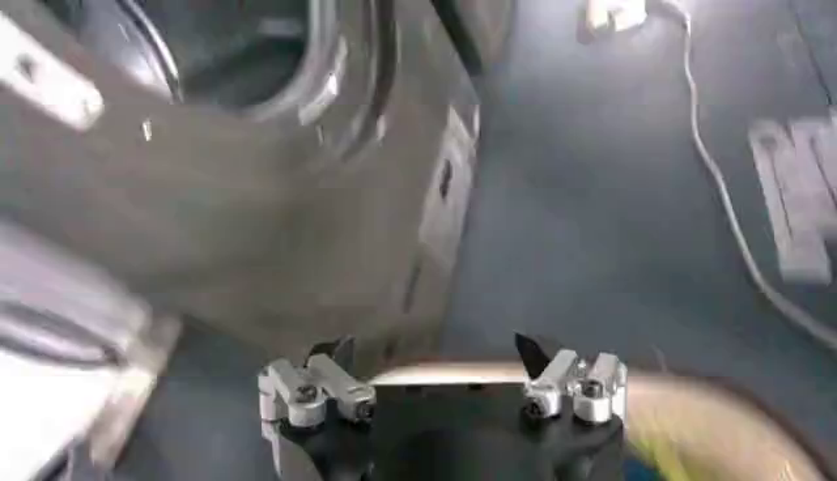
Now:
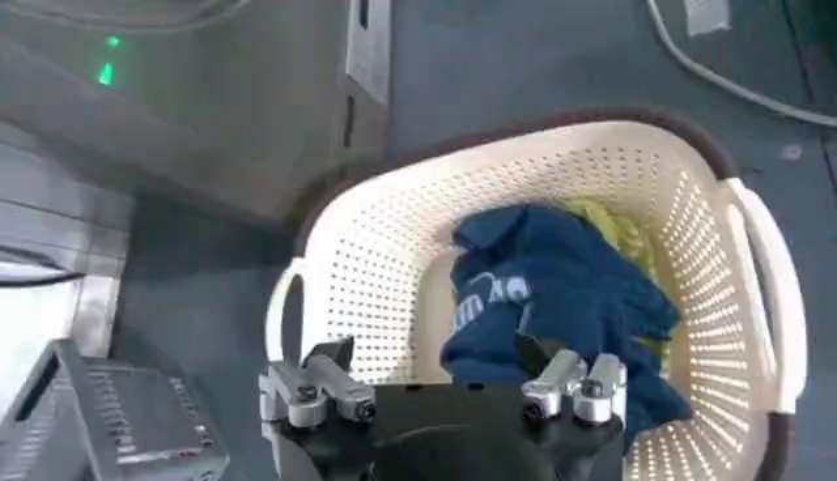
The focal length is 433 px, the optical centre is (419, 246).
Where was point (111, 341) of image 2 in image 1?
[127, 442]
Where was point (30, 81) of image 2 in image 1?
[136, 238]
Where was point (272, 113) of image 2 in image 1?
[340, 275]
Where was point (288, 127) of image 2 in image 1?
[352, 289]
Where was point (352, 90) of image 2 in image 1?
[421, 258]
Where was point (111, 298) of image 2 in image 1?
[143, 394]
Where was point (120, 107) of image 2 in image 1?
[203, 263]
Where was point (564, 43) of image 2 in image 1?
[640, 250]
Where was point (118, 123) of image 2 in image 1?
[196, 277]
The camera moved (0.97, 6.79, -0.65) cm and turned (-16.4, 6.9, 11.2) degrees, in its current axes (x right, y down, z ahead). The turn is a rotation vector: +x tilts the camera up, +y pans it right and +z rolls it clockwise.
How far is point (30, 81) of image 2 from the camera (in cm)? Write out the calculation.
Same point in image 1: (136, 238)
Lens distortion: small
Without the rotation = (136, 238) rotated by (16.4, -6.9, -11.2) degrees = (36, 173)
Disparity in y = 173 - 81 = 92 px
Pixels from centre = 173 - 246 = -73 px
Depth = (focal length · move down - pixels from centre · move ahead) / disparity = (433 · 6.79 - (-73) · (-0.65)) / 92 = (2940.07 - 47.45) / 92 = 2892.62 / 92 = 31.4 cm
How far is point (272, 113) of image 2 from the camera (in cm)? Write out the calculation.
Same point in image 1: (340, 275)
Lens distortion: small
Without the rotation = (340, 275) rotated by (16.4, -6.9, -11.2) degrees = (278, 170)
Disparity in y = 170 - 113 = 57 px
Pixels from centre = 170 - 246 = -76 px
Depth = (focal length · move down - pixels from centre · move ahead) / disparity = (433 · 6.79 - (-76) · (-0.65)) / 57 = (2940.07 - 49.4) / 57 = 2890.67 / 57 = 50.7 cm
